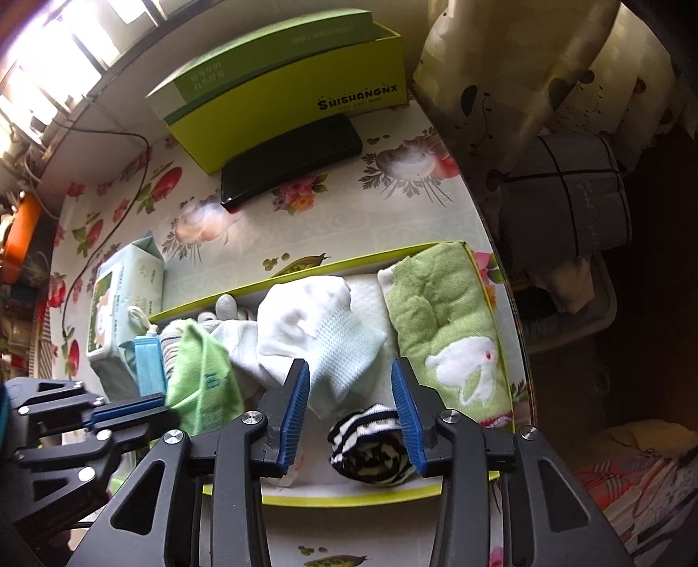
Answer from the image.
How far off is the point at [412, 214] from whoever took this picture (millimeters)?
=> around 214 millimeters
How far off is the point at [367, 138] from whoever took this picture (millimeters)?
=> around 253 millimeters
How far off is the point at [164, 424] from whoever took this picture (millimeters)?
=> around 112 millimeters
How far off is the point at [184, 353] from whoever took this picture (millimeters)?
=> around 133 millimeters
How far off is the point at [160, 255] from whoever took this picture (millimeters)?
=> around 248 millimeters
